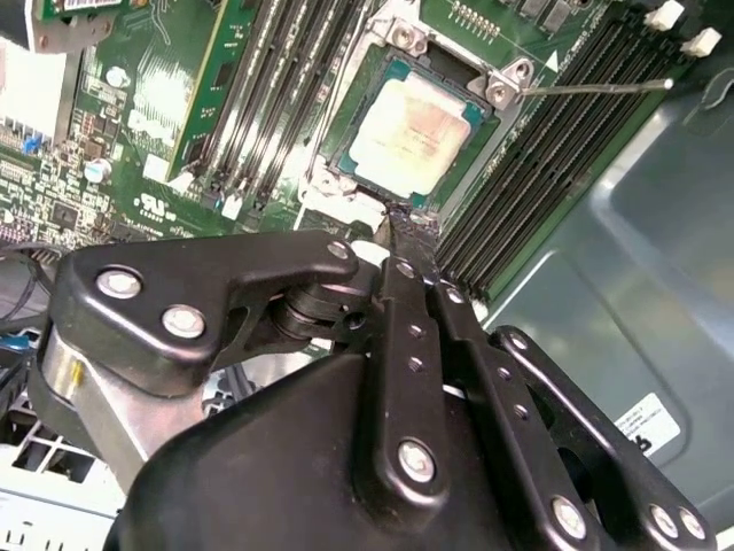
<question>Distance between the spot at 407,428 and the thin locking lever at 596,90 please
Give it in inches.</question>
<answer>5.4</answer>
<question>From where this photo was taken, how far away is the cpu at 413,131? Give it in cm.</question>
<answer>19.5</answer>
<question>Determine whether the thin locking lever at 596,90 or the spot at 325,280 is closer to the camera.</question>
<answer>spot at 325,280</answer>
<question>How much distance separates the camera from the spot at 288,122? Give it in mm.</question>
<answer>198</answer>
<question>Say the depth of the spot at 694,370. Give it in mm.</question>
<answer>142</answer>
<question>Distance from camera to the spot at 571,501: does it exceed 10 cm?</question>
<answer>No.</answer>
